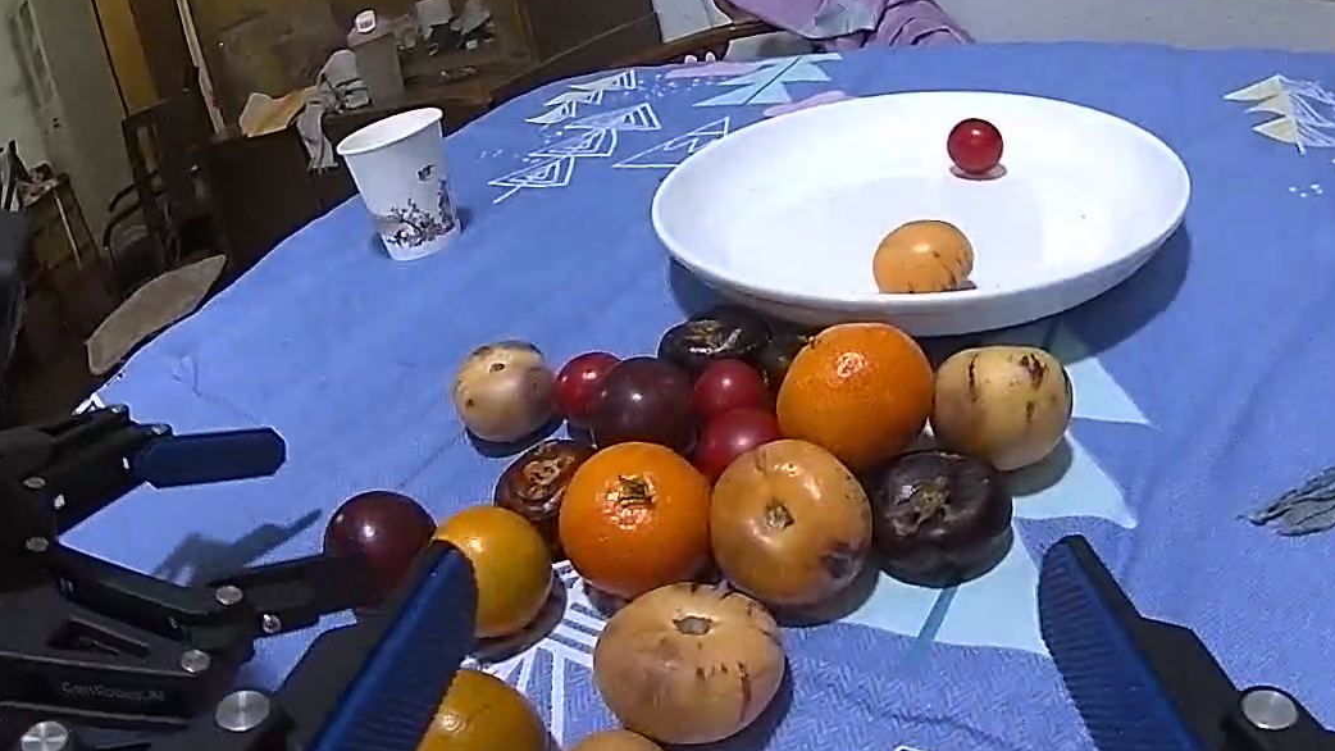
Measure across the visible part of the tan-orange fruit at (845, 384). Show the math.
Actual span ≈ 4.2 cm
Opposite edges: (793, 360), (925, 422)
Apparent span = √((925 − 793)² + (422 − 360)²) = 146 px
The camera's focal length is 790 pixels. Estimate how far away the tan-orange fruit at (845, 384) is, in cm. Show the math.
Distance from the camera = focal length × actual span / apparent span = 790 × 4.2 / 146 = 22.7 cm
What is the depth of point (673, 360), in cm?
29.5
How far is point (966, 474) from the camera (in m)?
0.214
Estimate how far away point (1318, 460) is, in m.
0.210
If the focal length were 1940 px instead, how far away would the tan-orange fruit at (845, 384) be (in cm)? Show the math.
Distance from the camera = focal length × actual span / apparent span = 1940 × 4.2 / 146 = 55.8 cm
